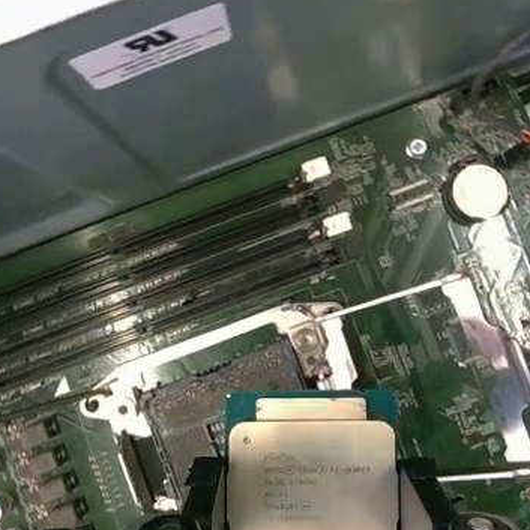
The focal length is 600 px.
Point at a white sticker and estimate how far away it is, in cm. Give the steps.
Location: (191, 35)
Edges: (82, 75), (226, 20)
Size in pixels = √((226 - 82)² + (75 - 20)²) = 154 px
True size ≈ 3.0 cm
Distance = focal length × true size / size in pixels = 600 × 3.0 / 154 = 11.7 cm
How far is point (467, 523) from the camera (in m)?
0.112
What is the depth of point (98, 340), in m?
0.219
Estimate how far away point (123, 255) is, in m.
0.221
